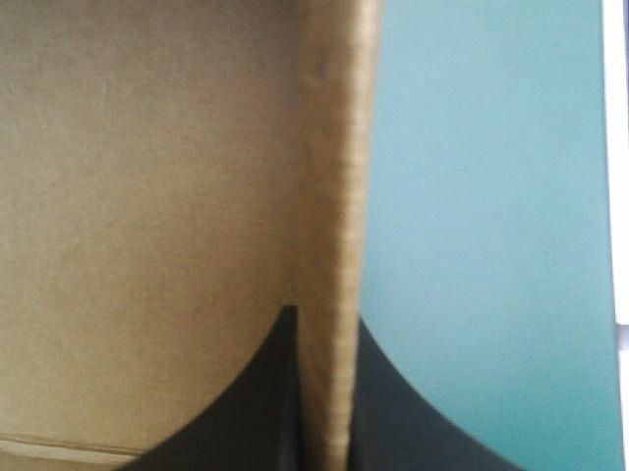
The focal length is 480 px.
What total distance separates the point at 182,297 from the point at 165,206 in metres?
0.03

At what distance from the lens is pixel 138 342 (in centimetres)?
17.4

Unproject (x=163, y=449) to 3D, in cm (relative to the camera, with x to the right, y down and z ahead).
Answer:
(-1.9, 3.0, 6.3)

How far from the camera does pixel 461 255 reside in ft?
0.85

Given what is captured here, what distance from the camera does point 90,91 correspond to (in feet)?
0.54

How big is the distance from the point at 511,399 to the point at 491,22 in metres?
0.20

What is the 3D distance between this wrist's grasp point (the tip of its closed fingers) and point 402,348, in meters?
0.15

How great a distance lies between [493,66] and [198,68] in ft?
0.57

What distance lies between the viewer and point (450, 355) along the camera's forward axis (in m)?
0.26

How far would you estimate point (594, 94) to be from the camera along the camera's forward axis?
0.881ft

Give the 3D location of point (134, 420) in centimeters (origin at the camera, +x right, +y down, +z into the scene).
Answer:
(-6.5, 7.5, 17.7)

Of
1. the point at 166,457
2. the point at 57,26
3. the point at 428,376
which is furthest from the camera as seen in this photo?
the point at 428,376

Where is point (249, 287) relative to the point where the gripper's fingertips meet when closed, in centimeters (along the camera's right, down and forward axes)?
(-2.4, -0.6, 4.9)

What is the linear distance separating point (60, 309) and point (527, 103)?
24.4cm

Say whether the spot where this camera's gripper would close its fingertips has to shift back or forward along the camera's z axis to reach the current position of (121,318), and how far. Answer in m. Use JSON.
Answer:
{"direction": "forward", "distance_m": 0.051}

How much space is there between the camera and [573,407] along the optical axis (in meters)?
0.26

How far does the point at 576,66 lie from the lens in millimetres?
268

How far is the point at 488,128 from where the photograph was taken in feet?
0.87

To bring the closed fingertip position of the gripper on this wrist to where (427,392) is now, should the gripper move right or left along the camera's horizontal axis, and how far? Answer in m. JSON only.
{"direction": "right", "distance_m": 0.058}

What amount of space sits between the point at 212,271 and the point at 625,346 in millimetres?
230

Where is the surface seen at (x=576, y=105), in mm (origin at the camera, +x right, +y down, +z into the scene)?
(144, -59, 267)

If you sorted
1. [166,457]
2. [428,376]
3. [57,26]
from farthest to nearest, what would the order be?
[428,376] > [57,26] > [166,457]

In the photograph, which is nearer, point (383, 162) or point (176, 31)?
point (176, 31)

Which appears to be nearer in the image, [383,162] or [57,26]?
[57,26]

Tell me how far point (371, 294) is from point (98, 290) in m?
0.14

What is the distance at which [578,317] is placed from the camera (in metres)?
0.26

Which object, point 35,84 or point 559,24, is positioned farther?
point 559,24
